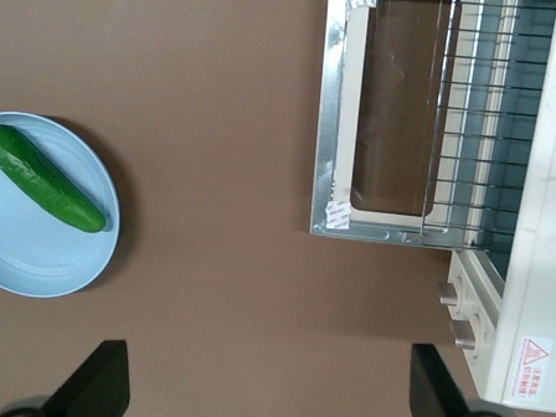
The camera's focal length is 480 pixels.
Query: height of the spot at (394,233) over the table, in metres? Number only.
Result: 0.041
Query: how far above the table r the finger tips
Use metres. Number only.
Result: 0.392
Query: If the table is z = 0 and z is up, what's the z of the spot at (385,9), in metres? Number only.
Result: 0.000
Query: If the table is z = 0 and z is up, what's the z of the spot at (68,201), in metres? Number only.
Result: 0.037
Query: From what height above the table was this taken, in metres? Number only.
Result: 0.528
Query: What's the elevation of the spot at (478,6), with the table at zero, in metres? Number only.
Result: 0.044
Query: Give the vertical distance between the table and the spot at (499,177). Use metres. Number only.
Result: 0.041
